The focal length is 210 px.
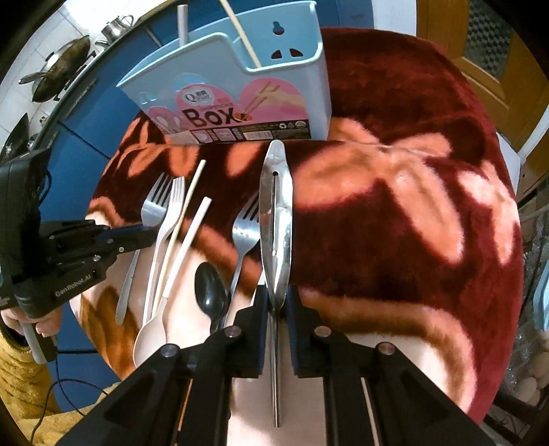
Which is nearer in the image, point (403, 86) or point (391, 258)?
point (391, 258)

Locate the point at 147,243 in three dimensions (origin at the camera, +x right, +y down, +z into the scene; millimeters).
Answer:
(-120, 5, 172)

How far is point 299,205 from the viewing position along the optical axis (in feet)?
0.479

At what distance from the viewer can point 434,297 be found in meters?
0.101

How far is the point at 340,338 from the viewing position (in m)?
0.074

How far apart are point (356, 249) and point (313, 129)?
104mm

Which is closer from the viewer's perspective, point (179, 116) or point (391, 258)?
point (391, 258)

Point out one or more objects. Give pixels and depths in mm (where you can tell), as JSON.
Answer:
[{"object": "white handle", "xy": [182, 24]}, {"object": "steel knife", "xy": [276, 219], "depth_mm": 125}, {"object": "cream spoon", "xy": [150, 336], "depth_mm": 148}, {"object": "maroon flowered blanket", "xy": [411, 205], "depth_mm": 121}, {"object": "blue chopstick box", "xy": [240, 75], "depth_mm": 110}]

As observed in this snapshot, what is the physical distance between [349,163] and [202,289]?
0.458 feet

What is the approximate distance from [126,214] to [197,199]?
11.7 cm

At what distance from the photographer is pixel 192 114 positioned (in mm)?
155

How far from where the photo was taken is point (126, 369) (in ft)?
0.494

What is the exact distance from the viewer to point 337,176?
143mm

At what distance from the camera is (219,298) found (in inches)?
5.24

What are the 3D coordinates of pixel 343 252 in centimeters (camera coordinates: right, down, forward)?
(4.3, 0.9, 12.8)

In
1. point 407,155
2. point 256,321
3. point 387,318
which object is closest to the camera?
point 256,321

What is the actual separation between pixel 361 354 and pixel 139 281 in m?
0.199

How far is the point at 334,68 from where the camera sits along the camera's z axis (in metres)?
0.183
